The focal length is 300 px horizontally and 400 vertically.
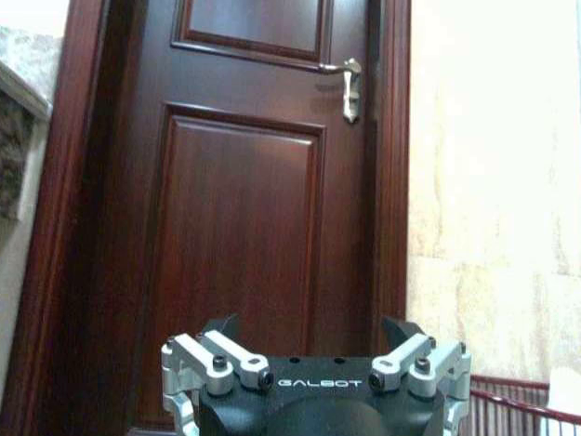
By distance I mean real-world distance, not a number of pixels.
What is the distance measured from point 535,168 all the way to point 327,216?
55.6cm

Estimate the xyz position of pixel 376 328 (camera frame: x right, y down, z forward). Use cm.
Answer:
(19.7, 19.0, 68.5)

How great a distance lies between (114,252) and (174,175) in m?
0.206

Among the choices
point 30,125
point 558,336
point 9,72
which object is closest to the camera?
point 9,72

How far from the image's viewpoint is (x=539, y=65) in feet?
2.714

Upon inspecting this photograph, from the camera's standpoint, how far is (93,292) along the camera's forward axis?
29.24 inches

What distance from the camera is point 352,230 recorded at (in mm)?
826

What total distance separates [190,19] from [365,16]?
51.9cm

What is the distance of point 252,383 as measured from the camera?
131mm

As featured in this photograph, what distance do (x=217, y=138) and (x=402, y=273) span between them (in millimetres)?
546

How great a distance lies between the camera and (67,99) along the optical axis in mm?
682

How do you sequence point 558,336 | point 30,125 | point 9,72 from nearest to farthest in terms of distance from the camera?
1. point 9,72
2. point 30,125
3. point 558,336

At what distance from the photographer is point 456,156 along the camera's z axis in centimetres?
77.0

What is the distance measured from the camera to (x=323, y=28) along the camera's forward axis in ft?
2.960

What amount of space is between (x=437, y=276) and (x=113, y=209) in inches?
32.19

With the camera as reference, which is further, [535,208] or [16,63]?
[535,208]

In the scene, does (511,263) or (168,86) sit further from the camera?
(168,86)

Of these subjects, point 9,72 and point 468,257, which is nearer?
point 9,72

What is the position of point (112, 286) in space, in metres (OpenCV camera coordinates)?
(-0.440, 0.128, 0.756)

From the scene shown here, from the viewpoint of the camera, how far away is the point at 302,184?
83.4 cm

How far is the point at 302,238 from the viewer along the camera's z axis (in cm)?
81.5

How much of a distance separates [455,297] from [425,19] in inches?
22.08

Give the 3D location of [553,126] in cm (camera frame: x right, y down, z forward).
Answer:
(71.5, -18.5, 80.4)
